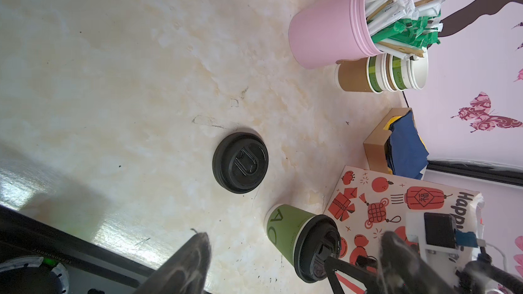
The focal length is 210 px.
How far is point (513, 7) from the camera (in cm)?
47.5
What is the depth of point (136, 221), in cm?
25.6
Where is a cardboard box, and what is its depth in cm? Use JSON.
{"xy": [375, 144], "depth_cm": 55.3}
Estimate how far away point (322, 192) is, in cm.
47.7
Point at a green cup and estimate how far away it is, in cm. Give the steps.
Pixel: (302, 233)
Opposite edges: (283, 255), (329, 217)
Span in the image = √((329 − 283)² + (255 − 217)²) = 60 px
Real span ≈ 8.7 cm
Depth = focal length × real span ÷ span in the image = 210 × 8.7 ÷ 60 = 30.4 cm
